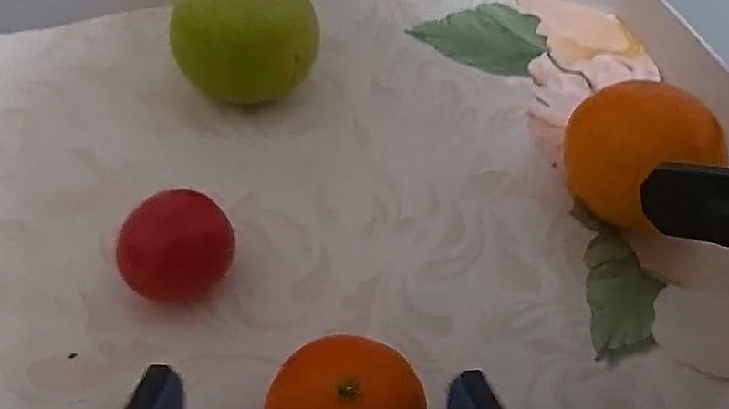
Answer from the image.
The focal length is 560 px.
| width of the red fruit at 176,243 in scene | 32mm. |
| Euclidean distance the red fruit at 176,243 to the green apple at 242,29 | 80mm. |
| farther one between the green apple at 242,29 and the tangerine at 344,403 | The green apple. |
